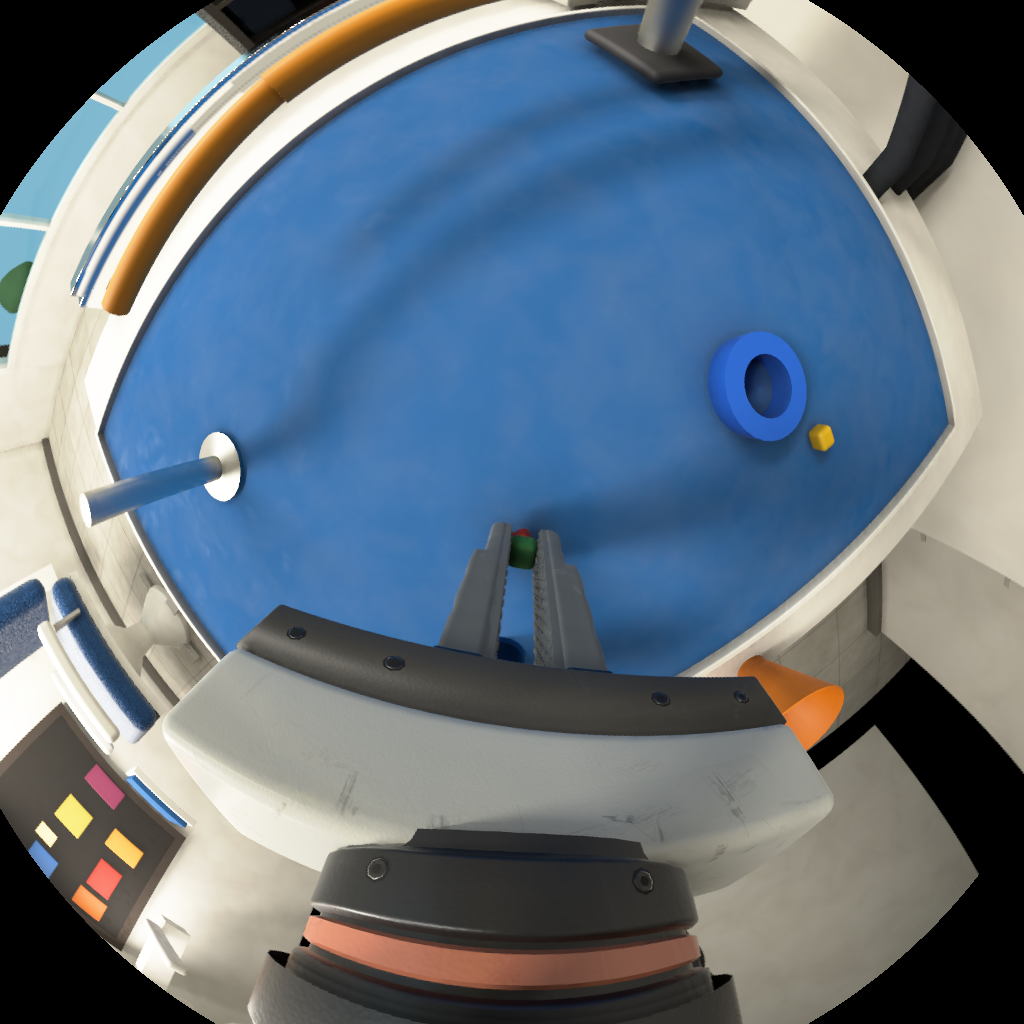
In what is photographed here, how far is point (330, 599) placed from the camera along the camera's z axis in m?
0.245

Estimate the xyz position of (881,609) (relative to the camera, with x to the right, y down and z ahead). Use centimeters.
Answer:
(198.2, 52.3, 111.8)

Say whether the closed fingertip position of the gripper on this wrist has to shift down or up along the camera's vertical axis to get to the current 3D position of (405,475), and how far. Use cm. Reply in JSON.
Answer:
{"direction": "up", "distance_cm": 4.2}

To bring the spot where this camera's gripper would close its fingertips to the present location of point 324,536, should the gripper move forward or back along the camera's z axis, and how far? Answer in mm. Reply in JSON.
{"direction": "forward", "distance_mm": 23}

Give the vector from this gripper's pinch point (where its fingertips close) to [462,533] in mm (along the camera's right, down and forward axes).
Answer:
(-38, -6, 17)

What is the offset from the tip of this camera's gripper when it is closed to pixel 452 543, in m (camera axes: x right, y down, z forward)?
(-0.045, 0.001, 0.019)

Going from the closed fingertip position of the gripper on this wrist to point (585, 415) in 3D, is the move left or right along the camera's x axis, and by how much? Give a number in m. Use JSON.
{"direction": "right", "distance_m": 0.037}

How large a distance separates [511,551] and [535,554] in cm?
1.3

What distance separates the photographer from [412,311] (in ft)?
0.612

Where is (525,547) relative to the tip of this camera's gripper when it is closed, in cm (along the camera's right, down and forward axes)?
(0.1, -0.1, -1.7)

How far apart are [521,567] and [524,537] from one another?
0.056 feet

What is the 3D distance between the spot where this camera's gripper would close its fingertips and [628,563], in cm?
7.4

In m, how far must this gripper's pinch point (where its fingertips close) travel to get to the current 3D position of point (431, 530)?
0.061

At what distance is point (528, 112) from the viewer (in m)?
0.136

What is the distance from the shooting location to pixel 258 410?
206 mm

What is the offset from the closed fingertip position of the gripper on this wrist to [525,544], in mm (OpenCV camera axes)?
(1, -2, -16)

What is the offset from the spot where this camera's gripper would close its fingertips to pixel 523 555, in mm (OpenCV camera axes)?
(0, 4, -16)

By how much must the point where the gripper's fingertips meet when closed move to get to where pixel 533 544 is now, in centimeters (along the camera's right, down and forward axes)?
(0.5, -0.2, -1.5)

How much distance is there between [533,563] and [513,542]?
0.016 m

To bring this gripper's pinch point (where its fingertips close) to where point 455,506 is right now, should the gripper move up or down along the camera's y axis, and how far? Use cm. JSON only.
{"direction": "up", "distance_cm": 2.3}
